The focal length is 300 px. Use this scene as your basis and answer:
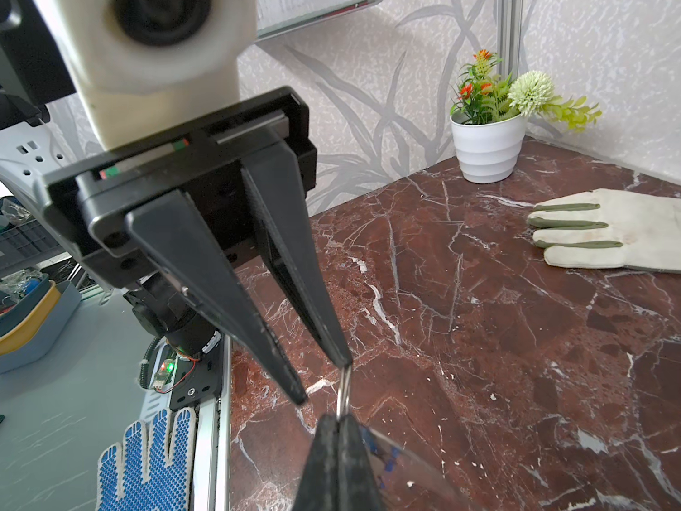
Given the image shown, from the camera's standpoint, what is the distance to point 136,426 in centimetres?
39.2

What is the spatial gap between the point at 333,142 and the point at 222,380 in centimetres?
51.4

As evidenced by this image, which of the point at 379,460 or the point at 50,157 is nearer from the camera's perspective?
the point at 379,460

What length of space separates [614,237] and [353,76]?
525mm

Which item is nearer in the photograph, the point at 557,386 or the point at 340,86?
the point at 557,386

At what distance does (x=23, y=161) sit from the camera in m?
0.312

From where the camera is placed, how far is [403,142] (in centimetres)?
74.8

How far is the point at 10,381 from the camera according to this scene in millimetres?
549

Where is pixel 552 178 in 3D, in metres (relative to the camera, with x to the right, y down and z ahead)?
(0.381, -0.130, 0.557)

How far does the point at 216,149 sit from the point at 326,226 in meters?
0.537

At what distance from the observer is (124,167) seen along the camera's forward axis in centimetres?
10.4

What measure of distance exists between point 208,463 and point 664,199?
66.2 cm

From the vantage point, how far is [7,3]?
0.143 metres

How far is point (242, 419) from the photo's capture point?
1.228ft

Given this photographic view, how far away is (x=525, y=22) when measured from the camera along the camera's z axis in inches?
25.18

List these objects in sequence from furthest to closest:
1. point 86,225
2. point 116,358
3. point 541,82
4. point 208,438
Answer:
point 116,358
point 541,82
point 208,438
point 86,225

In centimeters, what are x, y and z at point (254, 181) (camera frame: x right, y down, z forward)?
(-3.1, -2.5, 10.9)

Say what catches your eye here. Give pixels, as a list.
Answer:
- clear plastic bag (418,473)
- small silver wire ring (345,390)
